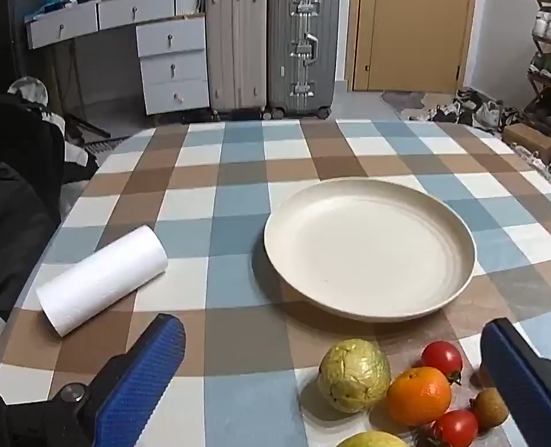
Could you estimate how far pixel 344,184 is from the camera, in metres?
0.454 m

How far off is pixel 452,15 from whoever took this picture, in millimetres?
2668 mm

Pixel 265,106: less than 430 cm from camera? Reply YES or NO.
YES

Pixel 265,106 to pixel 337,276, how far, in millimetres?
1990 mm

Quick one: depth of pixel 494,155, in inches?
23.8 in

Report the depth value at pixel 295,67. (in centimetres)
199.2 cm

